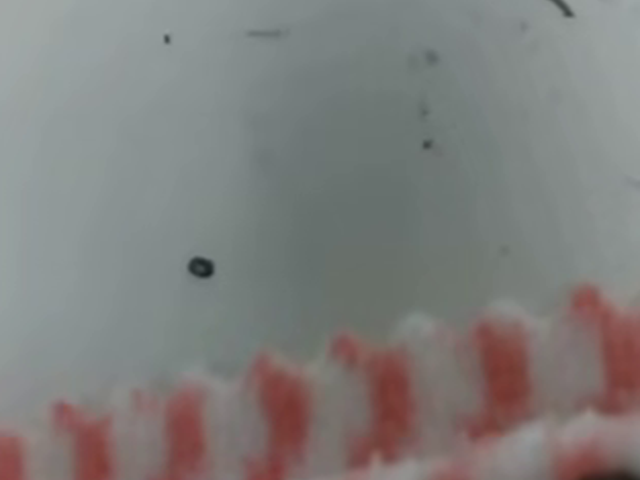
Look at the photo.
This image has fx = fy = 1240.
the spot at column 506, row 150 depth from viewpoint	16 cm
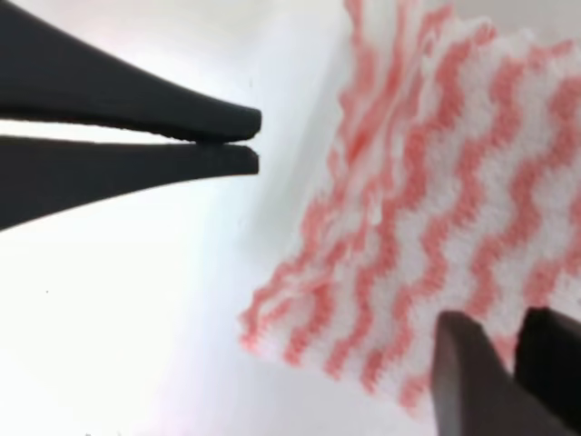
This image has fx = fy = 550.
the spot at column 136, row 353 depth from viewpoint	22 cm
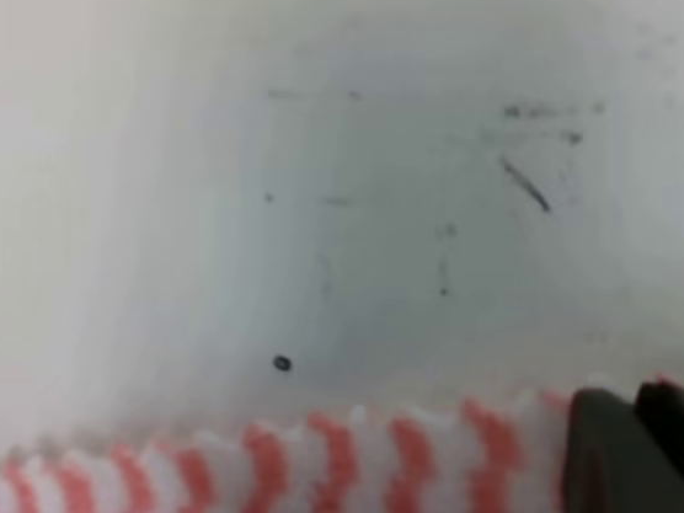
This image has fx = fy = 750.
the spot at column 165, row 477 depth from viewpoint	15 cm
